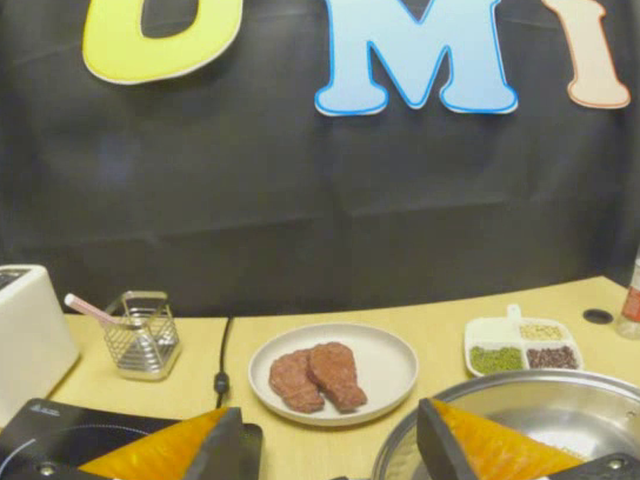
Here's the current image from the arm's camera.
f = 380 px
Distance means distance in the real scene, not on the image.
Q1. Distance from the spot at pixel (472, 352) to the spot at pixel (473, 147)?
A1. 0.411 metres

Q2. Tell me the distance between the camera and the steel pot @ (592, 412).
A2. 0.266 metres

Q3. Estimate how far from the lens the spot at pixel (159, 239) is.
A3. 0.637 metres

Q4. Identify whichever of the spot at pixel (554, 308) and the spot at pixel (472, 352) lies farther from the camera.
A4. the spot at pixel (554, 308)

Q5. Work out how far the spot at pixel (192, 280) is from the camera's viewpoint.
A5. 0.668 metres

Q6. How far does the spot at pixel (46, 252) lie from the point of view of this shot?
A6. 0.614 metres

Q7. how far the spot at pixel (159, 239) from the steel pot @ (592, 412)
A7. 0.701 metres

